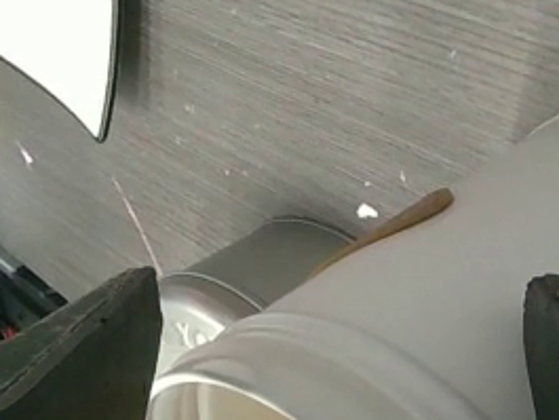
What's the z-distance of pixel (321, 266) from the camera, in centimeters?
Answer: About 33.8 centimeters from the camera.
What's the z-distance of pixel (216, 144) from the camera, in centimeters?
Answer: About 38.2 centimeters from the camera.
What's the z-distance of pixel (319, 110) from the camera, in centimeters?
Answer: About 32.4 centimeters from the camera.
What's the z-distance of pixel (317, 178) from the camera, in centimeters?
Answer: About 34.0 centimeters from the camera.
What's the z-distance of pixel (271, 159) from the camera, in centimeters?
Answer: About 35.8 centimeters from the camera.
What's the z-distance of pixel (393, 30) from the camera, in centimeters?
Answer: About 28.3 centimeters from the camera.
